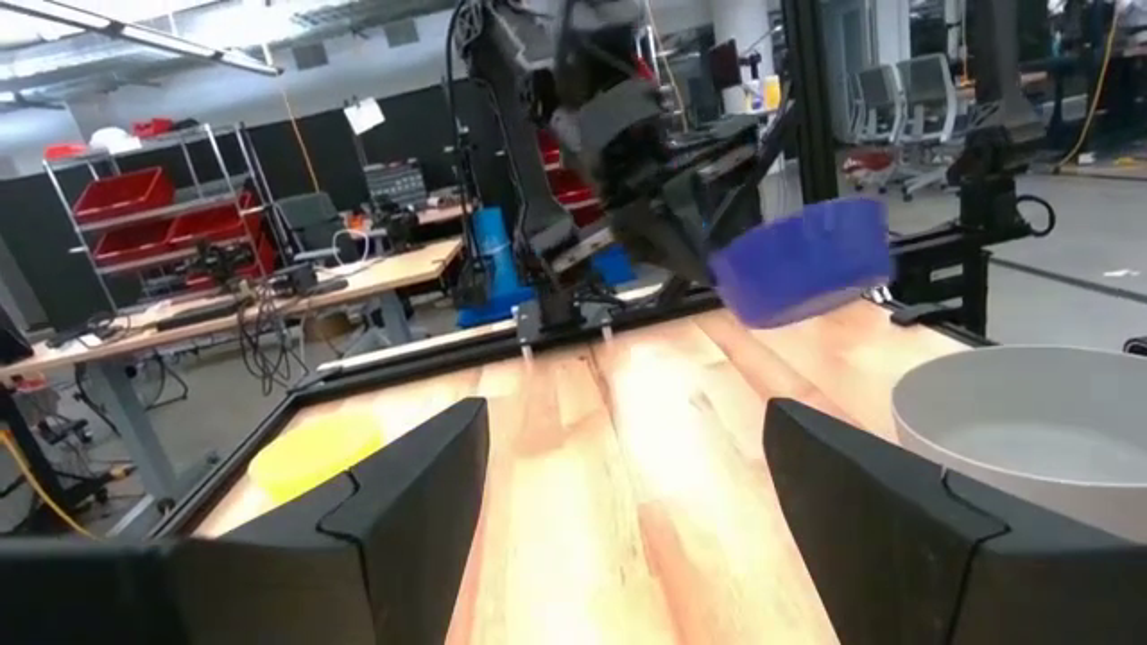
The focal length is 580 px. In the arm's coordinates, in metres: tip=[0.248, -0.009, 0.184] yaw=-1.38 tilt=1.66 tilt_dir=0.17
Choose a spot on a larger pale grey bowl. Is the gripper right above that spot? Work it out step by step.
Larger pale grey bowl: at (1022, 414)
Going straight down, the gripper lands: below the picture
Error right in the picture: about 0.258 m
Error up in the picture: about 0.257 m
Picture right, in the arm's axes = (cos(yaw), sin(yaw)) = (cos(-1.38), sin(-1.38)) = (0.190, -0.982)
Picture up, in the arm's axes = (-sin(yaw), cos(yaw)) = (0.982, 0.190)
Move = error right * picture right + error up * picture up = 0.258 * (0.190, -0.982) + 0.257 * (0.982, 0.190) = (0.301, -0.205) m
Target = tip + move = (0.248, -0.009) + (0.301, -0.205) = (0.549, -0.214) m
Distance to move = sqrt(0.301^2 + (-0.205)^2) = 0.364 m
Lined up (within 0.02 m)? 0.364 >= 0.02, so no
